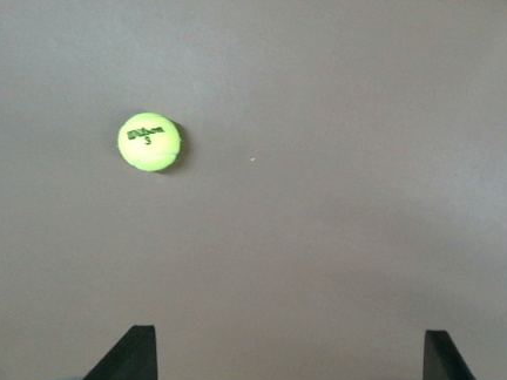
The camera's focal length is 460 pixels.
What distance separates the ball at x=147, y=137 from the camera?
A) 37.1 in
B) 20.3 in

B

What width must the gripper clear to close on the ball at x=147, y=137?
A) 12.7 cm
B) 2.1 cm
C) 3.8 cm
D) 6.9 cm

D

